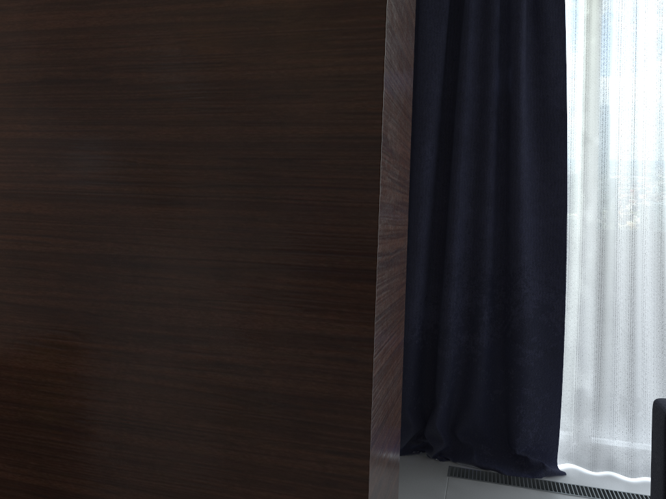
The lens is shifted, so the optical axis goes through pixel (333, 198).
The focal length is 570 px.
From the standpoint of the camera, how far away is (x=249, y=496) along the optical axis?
1.24m

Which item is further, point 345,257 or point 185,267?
point 185,267

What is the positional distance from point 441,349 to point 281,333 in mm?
1639

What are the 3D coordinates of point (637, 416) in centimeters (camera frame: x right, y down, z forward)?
(136, 97, 257)

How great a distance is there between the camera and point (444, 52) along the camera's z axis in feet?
9.14

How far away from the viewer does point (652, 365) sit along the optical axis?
2573mm

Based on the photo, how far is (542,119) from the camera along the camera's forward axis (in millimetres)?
2686

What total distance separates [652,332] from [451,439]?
1.04 meters

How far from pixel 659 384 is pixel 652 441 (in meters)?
0.51

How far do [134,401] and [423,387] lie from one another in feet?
5.87

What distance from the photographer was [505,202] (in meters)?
2.74

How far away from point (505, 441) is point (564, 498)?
380 mm

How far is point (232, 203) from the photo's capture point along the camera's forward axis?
1280 millimetres

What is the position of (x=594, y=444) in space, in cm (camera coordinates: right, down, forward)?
(119, 112, 261)

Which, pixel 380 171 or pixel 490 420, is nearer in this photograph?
pixel 380 171

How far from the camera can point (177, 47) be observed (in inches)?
52.5

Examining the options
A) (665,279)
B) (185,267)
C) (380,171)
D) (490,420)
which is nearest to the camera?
(380,171)

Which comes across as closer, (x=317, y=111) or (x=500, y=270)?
(x=317, y=111)

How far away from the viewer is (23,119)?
4.72 ft

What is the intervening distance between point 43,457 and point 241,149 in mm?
885

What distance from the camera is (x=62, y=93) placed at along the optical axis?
1.41 m

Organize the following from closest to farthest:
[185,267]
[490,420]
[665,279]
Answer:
[185,267] → [665,279] → [490,420]

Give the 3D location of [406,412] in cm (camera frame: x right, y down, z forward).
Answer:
(35, 102, 272)
